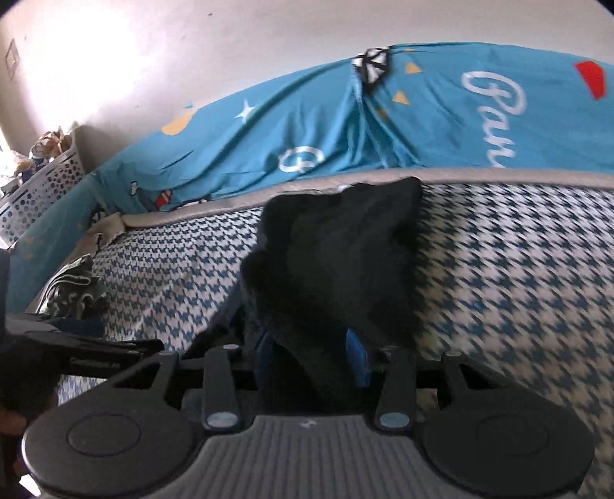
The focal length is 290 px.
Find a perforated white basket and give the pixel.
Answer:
[42,194]

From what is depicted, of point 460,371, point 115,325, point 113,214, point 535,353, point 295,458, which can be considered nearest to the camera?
point 295,458

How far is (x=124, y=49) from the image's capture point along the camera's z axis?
46.2 centimetres

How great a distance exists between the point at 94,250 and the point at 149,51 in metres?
0.48

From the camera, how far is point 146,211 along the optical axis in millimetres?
606

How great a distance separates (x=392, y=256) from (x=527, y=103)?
285 mm

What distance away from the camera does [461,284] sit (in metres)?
0.22

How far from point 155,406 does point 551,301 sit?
0.843 ft

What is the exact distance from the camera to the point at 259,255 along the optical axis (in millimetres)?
277

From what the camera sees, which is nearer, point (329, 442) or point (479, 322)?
point (329, 442)

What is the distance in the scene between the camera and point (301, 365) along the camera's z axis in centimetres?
16.7

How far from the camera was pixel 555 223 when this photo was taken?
8.54 inches

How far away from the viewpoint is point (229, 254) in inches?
14.49

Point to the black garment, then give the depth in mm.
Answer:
(344, 252), 260 mm

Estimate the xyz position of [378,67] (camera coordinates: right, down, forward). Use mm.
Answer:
(93, -240, 322)

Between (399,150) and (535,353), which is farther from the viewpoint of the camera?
(399,150)

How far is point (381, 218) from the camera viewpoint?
0.27 m

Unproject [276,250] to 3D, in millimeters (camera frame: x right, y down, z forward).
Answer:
(-31, 1, 292)

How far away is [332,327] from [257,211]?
269mm
